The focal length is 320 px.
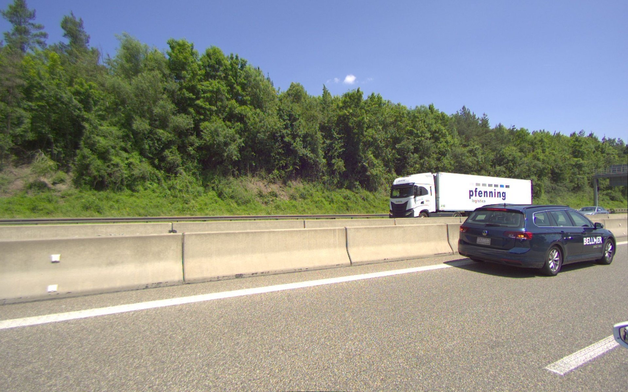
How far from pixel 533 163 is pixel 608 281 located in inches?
2728

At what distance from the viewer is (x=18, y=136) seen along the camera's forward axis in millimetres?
26924

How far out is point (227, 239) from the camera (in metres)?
6.04

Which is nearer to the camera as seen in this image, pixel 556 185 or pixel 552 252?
pixel 552 252

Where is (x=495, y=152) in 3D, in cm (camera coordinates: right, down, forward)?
(3516, -867, 6314)

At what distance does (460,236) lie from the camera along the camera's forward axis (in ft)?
23.3

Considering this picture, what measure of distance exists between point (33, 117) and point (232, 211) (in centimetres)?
1883

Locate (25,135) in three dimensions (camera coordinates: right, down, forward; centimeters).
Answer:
(-2425, -505, 2683)

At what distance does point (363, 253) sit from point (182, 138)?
31.7 meters

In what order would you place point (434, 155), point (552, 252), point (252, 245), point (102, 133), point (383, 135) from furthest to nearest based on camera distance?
point (434, 155) > point (383, 135) > point (102, 133) > point (552, 252) > point (252, 245)

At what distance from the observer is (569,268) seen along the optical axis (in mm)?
7154

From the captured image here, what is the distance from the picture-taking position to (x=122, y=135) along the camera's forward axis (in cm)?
3046

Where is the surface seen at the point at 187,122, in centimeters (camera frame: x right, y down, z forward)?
(-1279, -724, 3209)

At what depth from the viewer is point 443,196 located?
2571 cm

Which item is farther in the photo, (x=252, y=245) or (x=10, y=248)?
(x=252, y=245)

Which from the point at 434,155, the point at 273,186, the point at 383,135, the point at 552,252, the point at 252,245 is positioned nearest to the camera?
the point at 252,245

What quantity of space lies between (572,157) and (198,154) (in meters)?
87.4

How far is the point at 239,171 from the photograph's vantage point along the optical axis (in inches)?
1486

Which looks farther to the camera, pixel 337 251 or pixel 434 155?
pixel 434 155

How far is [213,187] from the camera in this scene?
33.0 metres

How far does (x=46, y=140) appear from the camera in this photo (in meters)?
30.6

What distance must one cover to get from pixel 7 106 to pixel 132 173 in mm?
10779

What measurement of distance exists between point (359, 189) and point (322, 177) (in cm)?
543
